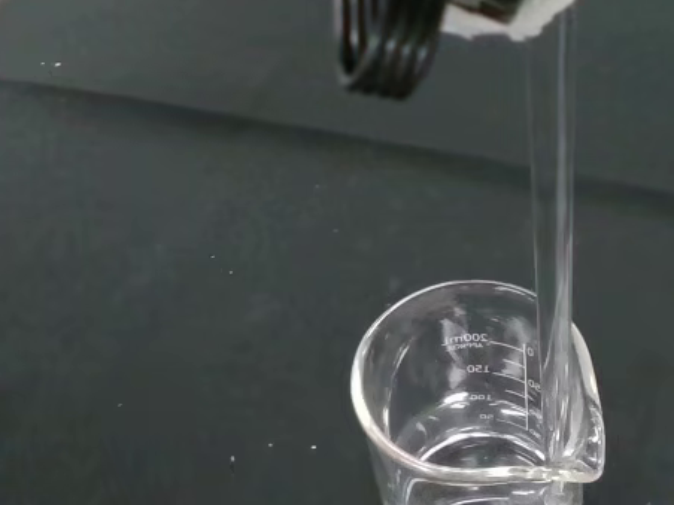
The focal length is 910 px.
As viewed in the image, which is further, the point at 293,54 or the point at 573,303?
the point at 293,54

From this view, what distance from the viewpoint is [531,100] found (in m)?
0.47

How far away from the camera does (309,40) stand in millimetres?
544

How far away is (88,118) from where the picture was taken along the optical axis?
52.3 cm

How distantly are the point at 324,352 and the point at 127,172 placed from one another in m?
0.17

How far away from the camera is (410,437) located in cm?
30.9

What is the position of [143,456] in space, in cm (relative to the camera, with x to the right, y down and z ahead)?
(-7.5, 7.9, 36.5)

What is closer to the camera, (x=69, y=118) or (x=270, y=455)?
(x=270, y=455)

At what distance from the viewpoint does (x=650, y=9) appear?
51.3cm

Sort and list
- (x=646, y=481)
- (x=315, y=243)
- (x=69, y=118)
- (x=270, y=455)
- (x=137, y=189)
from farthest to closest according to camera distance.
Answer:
1. (x=69, y=118)
2. (x=137, y=189)
3. (x=315, y=243)
4. (x=270, y=455)
5. (x=646, y=481)

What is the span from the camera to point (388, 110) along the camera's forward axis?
0.49 m

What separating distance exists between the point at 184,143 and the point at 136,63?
9.0cm

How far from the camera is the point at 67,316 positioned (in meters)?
0.42

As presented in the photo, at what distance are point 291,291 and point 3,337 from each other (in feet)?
0.42

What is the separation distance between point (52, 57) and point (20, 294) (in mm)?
197

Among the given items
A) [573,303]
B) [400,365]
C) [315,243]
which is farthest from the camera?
[315,243]

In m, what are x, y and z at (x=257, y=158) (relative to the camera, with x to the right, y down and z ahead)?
(-0.042, -0.049, 0.477)

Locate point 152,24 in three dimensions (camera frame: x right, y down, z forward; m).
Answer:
(-0.116, -0.145, 0.582)

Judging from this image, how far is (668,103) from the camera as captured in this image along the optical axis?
0.46 meters

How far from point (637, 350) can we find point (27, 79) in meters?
0.39

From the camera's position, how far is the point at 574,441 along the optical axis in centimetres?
25.1

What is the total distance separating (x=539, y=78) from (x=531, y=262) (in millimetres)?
133

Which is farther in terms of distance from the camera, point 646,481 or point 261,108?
point 261,108
